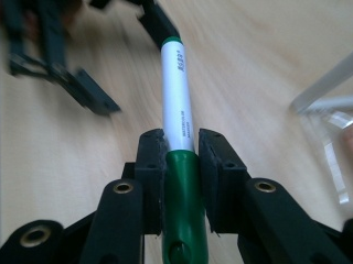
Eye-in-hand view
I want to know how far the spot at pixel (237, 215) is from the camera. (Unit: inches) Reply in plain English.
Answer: The spot at pixel (237, 215) has a depth from the camera of 3.0 in.
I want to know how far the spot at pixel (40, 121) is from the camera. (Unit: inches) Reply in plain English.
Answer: The spot at pixel (40, 121) has a depth from the camera of 6.7 in.
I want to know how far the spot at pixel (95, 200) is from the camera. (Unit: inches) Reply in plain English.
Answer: The spot at pixel (95, 200) has a depth from the camera of 5.7 in.
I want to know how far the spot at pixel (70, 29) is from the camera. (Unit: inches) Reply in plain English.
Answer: The spot at pixel (70, 29) has a depth from the camera of 8.8 in.
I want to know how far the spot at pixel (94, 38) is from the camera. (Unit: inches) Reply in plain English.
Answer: The spot at pixel (94, 38) has a depth from the camera of 8.6 in.
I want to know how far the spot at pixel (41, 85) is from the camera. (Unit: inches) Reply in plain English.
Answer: The spot at pixel (41, 85) has a depth from the camera of 7.4 in.
